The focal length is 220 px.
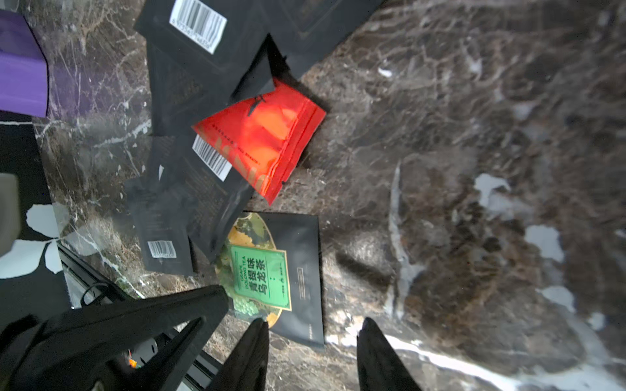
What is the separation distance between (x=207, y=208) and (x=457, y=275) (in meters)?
0.153

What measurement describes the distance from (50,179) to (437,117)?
588 mm

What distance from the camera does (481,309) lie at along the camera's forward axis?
89mm

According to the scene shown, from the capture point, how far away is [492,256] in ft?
0.276

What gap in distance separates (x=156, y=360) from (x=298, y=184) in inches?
4.32

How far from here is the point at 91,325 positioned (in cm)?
9.0

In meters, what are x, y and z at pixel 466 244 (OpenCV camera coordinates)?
(0.063, 0.017, 0.088)

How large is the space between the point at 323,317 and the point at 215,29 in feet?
0.504

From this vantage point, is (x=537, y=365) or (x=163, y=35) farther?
(x=163, y=35)

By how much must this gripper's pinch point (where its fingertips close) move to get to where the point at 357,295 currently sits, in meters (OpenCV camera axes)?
(0.025, -0.003, 0.022)

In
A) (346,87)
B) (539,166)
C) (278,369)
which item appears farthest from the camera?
(278,369)

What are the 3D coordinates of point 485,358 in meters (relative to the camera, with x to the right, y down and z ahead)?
(0.074, 0.062, 0.092)

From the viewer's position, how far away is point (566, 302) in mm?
76

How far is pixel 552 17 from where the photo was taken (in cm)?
6.6

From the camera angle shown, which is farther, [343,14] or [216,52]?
[216,52]

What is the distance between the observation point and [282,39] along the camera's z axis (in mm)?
92

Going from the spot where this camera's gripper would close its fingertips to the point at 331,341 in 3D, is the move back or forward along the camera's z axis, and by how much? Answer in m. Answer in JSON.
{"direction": "forward", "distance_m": 0.036}

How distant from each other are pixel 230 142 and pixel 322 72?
0.060 m

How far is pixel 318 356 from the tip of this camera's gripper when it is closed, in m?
0.061

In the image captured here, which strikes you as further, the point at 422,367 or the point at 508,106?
the point at 422,367

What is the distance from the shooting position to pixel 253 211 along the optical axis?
14.5 centimetres

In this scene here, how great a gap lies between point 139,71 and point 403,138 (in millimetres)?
217

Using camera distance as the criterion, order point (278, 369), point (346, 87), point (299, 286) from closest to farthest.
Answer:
point (346, 87)
point (299, 286)
point (278, 369)

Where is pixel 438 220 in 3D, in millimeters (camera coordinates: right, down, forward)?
(54, 8, 92)

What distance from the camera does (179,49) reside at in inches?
4.42

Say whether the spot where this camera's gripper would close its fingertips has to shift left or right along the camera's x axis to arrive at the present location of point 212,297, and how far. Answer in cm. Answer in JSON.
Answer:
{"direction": "left", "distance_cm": 5.8}

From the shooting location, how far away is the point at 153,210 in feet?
0.654
